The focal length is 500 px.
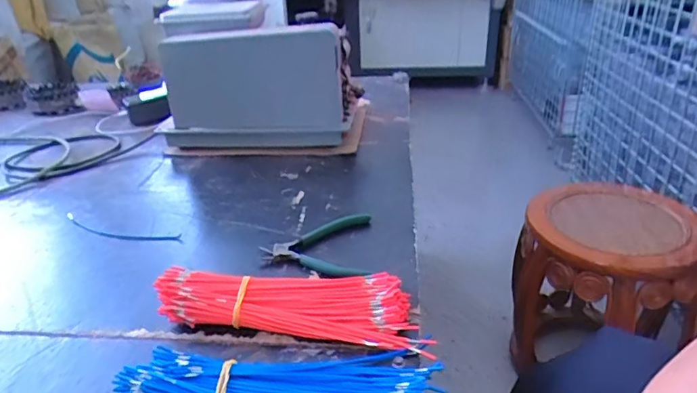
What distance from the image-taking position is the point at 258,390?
0.410 meters

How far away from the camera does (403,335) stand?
0.464 meters

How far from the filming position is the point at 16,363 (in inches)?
18.45

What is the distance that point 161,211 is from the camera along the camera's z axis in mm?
712

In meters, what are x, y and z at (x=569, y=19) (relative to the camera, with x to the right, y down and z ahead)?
(0.702, -0.563, 1.593)

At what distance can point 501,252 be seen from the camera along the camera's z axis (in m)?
1.567

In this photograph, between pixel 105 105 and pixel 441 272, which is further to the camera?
pixel 441 272

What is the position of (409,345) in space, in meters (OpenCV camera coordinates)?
(0.055, 0.134, 0.452)

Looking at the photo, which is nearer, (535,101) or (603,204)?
(603,204)

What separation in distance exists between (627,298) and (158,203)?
2.576 feet

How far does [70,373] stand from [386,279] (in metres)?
0.304

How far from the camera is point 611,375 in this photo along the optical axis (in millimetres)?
407

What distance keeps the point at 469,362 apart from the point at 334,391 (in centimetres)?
81.1

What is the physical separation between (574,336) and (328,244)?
83.5 cm

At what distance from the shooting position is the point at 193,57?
83.3cm

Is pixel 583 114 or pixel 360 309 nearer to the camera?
pixel 360 309

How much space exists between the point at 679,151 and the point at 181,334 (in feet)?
3.338

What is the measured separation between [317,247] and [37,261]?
34.7 centimetres

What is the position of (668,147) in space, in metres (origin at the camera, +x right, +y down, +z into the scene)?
(0.678, -0.104, 1.062)

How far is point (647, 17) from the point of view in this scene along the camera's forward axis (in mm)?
1137

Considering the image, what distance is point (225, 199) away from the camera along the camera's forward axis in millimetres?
735

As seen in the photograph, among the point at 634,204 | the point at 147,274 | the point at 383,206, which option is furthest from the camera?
the point at 634,204

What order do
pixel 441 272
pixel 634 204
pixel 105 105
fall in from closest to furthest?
pixel 634 204 < pixel 105 105 < pixel 441 272
